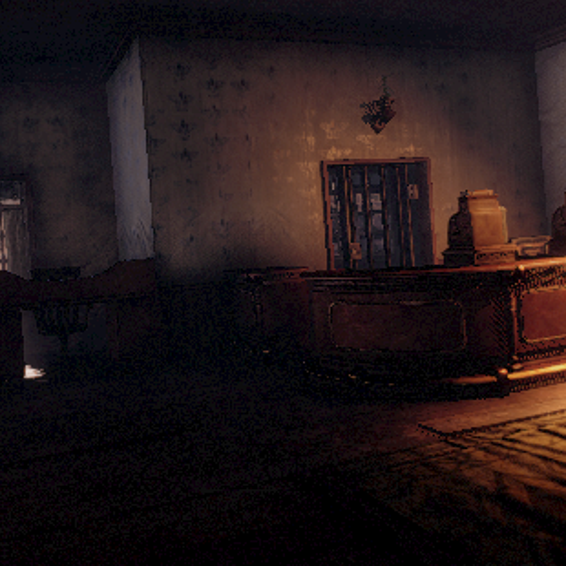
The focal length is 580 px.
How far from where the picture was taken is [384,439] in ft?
13.0

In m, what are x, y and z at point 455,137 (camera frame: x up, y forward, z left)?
(2.04, 8.43, -2.30)

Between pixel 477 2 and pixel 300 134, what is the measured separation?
8.45ft

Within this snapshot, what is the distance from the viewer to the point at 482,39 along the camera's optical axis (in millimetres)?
8501

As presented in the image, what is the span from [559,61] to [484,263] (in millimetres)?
5252

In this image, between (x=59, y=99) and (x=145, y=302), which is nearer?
(x=145, y=302)

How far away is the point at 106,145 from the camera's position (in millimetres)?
8059

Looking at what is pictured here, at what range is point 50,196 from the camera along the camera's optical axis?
772 centimetres

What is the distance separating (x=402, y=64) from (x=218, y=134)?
2874 mm

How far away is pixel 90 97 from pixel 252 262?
3489 mm

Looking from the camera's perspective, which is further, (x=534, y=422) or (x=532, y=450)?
(x=534, y=422)

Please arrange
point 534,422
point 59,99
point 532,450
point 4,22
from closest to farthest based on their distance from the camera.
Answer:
1. point 532,450
2. point 534,422
3. point 4,22
4. point 59,99

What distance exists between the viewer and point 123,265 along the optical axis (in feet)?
19.8

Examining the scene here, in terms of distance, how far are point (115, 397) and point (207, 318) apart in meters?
1.80

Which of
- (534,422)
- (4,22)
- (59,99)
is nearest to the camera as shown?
(534,422)

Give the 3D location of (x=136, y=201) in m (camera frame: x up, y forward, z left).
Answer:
(1.02, 7.04, 1.87)

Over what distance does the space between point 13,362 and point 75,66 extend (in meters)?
4.39

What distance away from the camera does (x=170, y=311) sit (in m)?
6.56

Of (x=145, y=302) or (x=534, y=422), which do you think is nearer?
(x=534, y=422)

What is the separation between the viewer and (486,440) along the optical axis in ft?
12.4

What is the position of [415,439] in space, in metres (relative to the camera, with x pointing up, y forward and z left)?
(-0.97, 3.95, -0.79)

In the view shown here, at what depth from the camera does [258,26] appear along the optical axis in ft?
22.6

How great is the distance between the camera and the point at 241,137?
6929 millimetres
